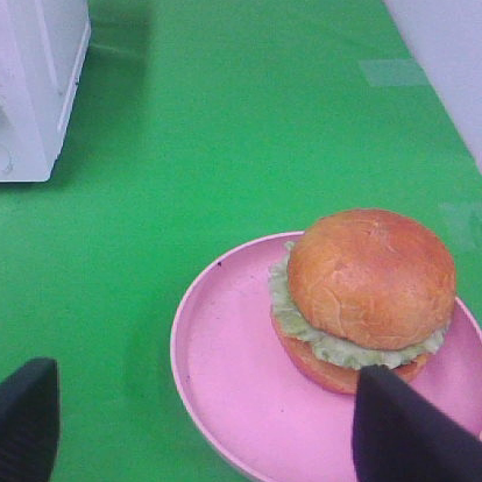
The gap between the jaw tips and the burger seen at (369, 293) is about 230mm.
Lining my fingers up with the round pink plate seen at (235, 378) takes a sideways move of 20mm right.
In the gripper's forward direction, the gap from the tips to the round pink plate seen at (235, 378) measures 232mm.
